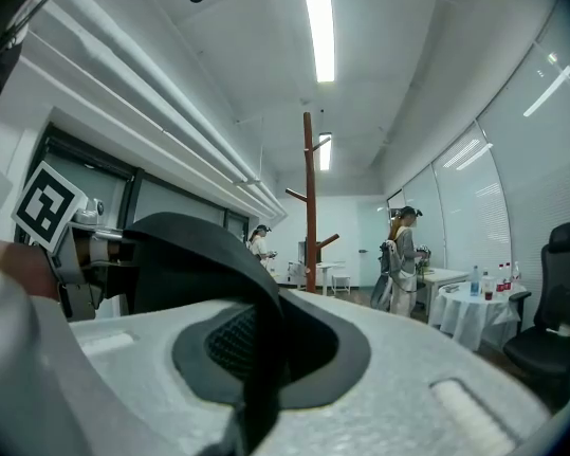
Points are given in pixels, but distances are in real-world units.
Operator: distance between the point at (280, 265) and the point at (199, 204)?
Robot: 2.90 meters
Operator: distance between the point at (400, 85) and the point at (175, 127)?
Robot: 3.21 meters
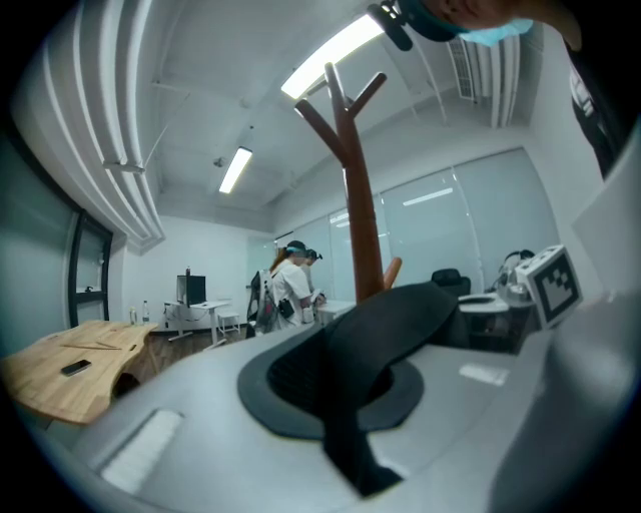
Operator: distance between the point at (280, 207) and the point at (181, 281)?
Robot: 3.22 meters
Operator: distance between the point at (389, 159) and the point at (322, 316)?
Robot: 2.99 meters
